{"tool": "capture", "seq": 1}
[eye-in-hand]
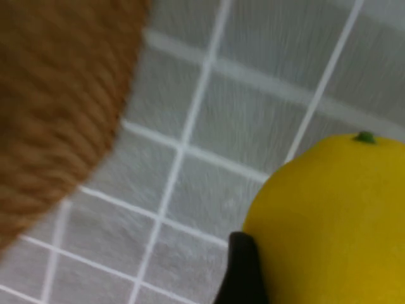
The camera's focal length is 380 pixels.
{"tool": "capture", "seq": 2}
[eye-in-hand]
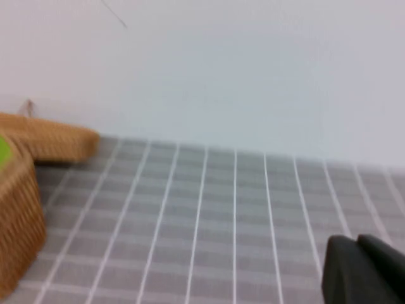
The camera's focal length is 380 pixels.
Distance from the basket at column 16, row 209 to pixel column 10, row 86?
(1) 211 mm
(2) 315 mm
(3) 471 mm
(2)
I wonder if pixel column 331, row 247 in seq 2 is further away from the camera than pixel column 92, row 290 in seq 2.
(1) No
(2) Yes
(1)
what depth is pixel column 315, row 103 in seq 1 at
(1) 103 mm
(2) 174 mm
(2)
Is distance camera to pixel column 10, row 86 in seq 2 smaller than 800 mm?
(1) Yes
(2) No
(1)
